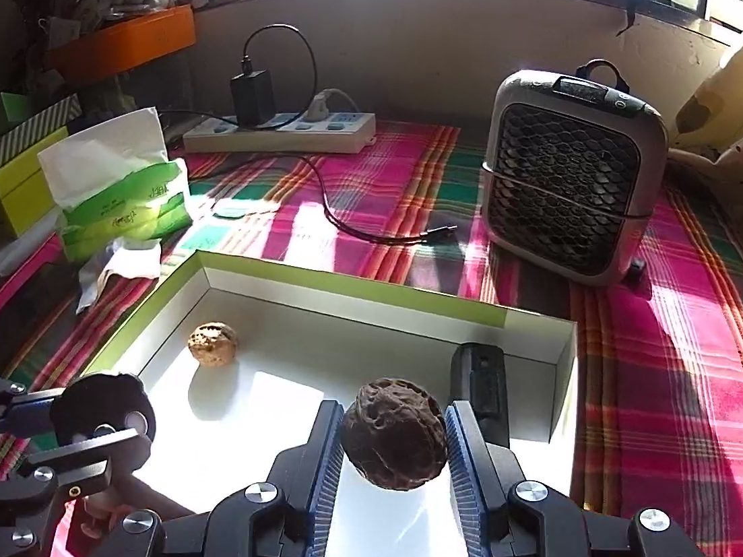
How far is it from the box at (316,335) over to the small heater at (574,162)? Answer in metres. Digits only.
0.185
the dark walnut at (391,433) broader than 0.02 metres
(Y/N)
Y
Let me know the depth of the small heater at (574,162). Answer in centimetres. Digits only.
21.8
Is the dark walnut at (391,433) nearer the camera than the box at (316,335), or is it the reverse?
dark walnut
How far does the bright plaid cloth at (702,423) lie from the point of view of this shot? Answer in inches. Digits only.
7.3
